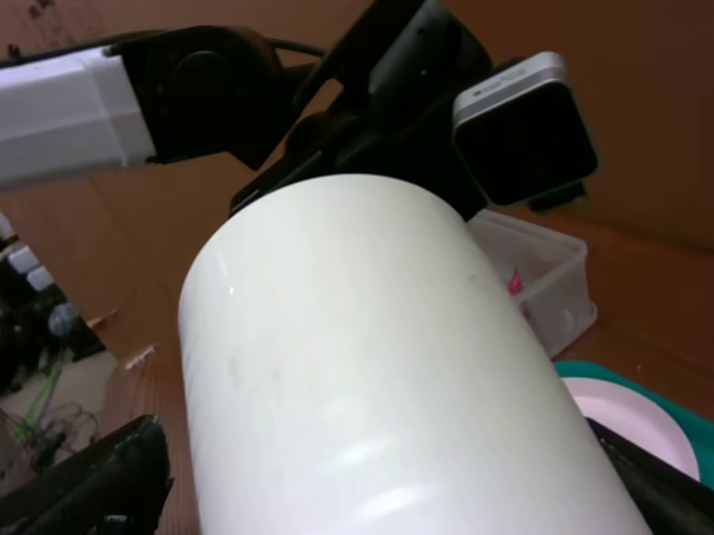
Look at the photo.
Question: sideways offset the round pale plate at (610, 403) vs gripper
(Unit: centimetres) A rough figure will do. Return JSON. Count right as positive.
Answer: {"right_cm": 22}

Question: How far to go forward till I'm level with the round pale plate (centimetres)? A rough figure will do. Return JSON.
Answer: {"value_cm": 27}

